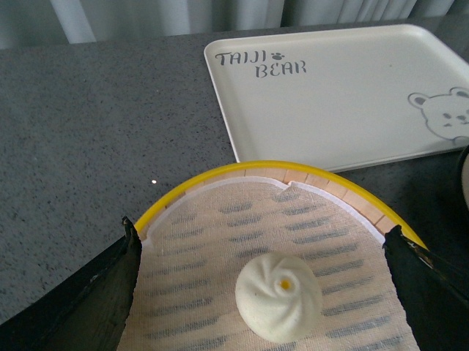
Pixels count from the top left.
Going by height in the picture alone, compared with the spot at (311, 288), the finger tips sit higher.
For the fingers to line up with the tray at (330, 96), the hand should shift 12.2 cm to the right.
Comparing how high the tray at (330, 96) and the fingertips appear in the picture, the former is higher.
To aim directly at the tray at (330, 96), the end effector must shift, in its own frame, down.
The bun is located 8.9 cm from the end effector's fingertips.
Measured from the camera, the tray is 39.4 cm away.
